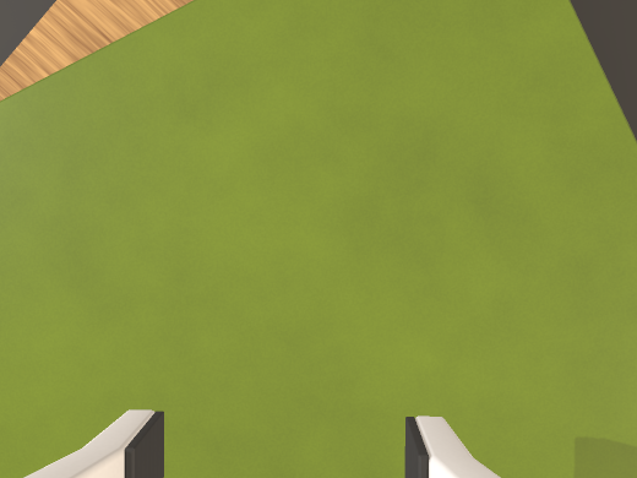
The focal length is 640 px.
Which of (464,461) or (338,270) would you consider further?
(338,270)

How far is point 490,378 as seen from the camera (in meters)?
0.216

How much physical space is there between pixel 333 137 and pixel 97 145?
79 millimetres

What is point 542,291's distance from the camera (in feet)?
0.699

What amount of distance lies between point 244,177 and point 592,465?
0.493ft

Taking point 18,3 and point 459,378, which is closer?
point 459,378

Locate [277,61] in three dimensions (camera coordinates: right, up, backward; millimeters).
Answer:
(-13, 58, -210)

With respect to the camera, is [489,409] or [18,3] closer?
[489,409]

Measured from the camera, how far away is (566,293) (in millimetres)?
213

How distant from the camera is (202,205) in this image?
0.215 m

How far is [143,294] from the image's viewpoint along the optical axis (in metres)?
0.218

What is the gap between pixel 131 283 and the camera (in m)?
0.218

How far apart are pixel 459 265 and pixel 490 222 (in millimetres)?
17

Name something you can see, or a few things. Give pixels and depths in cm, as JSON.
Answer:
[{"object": "box", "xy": [325, 246], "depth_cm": 21.4}]

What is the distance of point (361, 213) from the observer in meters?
0.213

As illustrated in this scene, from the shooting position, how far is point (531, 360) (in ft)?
0.706

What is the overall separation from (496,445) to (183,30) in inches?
6.81

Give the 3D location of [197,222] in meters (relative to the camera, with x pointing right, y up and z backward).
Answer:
(-0.040, 0.006, -0.215)
